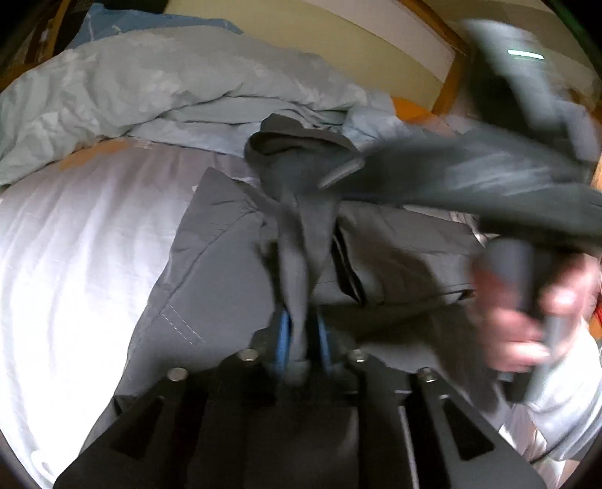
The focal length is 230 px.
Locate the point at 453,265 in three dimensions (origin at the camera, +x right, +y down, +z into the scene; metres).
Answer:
(0.190, 0.017, 0.238)

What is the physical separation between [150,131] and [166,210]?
252mm

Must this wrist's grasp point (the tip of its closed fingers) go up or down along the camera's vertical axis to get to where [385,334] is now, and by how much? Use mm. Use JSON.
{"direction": "down", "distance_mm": 26}

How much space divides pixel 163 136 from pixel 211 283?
0.355 meters

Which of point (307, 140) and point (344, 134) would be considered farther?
point (344, 134)

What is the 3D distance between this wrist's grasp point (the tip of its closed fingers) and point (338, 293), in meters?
0.054

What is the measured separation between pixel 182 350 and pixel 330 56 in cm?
109.8

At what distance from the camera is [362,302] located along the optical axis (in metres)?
0.170

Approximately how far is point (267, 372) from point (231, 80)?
0.520 metres

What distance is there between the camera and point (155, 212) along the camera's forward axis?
203mm

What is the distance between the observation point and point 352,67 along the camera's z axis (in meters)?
0.779

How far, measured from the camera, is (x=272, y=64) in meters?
0.448

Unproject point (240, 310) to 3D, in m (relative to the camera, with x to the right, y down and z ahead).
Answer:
(-0.035, 0.035, 0.131)

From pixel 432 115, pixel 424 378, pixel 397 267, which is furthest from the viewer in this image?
pixel 432 115

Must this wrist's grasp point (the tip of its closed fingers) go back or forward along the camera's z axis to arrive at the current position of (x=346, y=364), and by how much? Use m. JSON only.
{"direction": "back", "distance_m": 0.057}

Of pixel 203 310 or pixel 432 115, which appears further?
pixel 432 115

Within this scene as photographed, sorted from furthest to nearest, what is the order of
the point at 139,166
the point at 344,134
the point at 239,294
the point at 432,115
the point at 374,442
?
the point at 432,115
the point at 344,134
the point at 139,166
the point at 239,294
the point at 374,442

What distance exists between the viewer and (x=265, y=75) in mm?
421

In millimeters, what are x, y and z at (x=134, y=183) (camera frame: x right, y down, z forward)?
(-204, -83, 224)

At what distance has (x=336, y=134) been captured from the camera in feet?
1.014

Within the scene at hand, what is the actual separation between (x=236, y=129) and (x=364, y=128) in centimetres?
35.5

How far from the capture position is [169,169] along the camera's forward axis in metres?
0.276

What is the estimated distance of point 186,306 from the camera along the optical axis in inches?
4.88

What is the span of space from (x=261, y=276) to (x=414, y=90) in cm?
135.5

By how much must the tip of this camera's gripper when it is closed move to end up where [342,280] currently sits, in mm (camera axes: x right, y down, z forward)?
(35, -11, 54)

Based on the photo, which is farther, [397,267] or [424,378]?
[397,267]

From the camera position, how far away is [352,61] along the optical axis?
2.490 ft
